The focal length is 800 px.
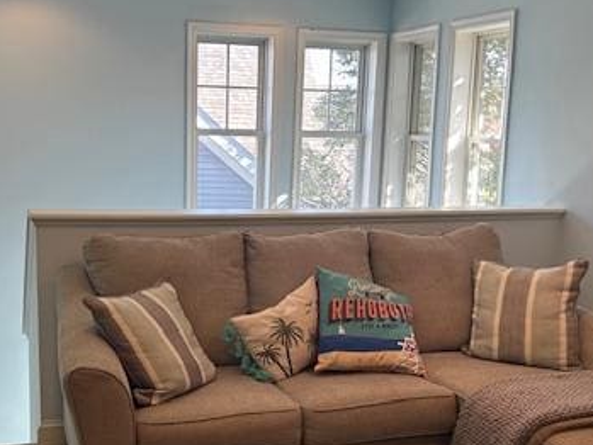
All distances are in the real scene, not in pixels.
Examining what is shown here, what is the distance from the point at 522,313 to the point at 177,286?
4.49 feet

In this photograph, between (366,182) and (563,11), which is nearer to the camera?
(563,11)

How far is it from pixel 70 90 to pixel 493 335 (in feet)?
10.7

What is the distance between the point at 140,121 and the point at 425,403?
3.29 m

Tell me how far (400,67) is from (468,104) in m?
0.90

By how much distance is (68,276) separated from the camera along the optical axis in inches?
125

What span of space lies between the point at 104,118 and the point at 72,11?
0.71 meters

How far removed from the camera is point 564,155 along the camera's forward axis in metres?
4.24

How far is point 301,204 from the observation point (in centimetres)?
610

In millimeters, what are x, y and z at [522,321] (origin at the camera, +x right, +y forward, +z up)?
(890, 3213, -396)

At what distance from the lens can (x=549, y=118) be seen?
4.35 m

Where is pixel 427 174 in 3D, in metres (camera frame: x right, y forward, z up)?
(0.91, 5.72, 0.34)

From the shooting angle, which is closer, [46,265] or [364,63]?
[46,265]

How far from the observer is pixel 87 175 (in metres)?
5.28

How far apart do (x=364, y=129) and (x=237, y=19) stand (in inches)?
50.9

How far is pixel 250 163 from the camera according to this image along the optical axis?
19.4 feet

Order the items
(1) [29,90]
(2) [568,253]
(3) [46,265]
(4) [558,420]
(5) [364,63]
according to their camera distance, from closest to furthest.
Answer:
1. (4) [558,420]
2. (3) [46,265]
3. (2) [568,253]
4. (1) [29,90]
5. (5) [364,63]

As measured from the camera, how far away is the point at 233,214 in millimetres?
3509

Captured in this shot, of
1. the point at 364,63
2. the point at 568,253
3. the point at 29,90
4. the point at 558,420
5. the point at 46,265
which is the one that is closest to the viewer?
the point at 558,420

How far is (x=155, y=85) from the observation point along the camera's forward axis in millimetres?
5413

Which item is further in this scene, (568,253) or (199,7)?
(199,7)

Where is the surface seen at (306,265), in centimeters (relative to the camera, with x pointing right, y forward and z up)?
(4, 325, -18)

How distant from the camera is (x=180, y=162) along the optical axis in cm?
554
